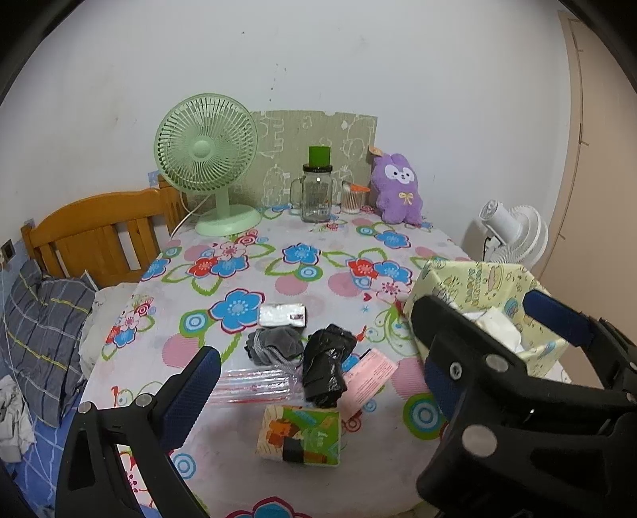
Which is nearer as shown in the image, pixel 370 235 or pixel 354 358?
pixel 354 358

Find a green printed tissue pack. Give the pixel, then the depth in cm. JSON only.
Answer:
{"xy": [301, 435], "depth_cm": 17.2}

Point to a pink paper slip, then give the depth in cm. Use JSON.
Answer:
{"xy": [370, 375], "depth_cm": 23.9}

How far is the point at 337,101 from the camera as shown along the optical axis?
22.88 inches

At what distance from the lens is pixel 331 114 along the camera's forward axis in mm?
601

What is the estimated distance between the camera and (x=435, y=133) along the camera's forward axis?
25.63 inches

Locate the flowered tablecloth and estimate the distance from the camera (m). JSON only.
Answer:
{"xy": [319, 275], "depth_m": 0.414}

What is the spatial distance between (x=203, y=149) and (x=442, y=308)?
1.528 ft

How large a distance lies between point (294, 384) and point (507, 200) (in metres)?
1.082

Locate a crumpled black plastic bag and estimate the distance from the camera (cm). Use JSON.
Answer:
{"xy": [327, 363], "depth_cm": 22.2}

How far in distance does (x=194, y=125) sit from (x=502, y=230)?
91.5cm

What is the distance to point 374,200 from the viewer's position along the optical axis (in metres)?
0.711

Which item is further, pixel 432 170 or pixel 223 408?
pixel 432 170

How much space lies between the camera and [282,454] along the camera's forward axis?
0.153m

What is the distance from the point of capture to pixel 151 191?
0.579 m

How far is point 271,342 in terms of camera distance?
0.774ft

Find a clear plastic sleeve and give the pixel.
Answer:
(255, 385)

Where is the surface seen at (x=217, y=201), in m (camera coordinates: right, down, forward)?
(-0.248, -0.145, 0.559)

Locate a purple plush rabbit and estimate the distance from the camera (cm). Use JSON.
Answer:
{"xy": [398, 191], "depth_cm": 60.9}

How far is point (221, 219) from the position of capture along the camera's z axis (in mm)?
570

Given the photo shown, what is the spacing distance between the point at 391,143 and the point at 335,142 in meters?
0.170

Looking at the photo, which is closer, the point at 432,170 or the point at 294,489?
the point at 294,489

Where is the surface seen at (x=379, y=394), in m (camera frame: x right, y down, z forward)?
(0.066, 0.144, 0.230)
